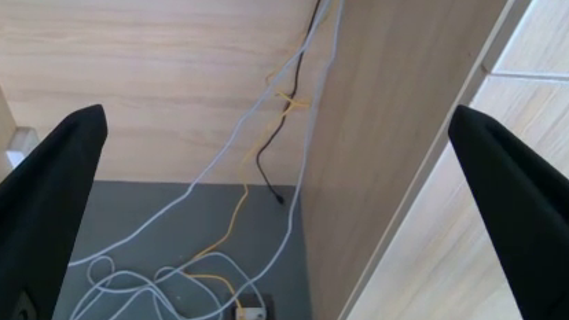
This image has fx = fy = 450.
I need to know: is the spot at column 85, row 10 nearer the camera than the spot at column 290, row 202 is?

Yes

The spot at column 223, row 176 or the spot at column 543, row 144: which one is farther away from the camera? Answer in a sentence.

For the spot at column 223, row 176 versus the spot at column 543, row 144, the deeper object is the spot at column 223, row 176.

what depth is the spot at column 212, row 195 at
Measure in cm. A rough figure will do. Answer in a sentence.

From the lens, the spot at column 212, row 195 is about 121 cm away.

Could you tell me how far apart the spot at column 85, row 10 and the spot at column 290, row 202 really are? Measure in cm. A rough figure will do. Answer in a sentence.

Between the spot at column 85, row 10 and the spot at column 290, row 202, the distance is 68 cm.

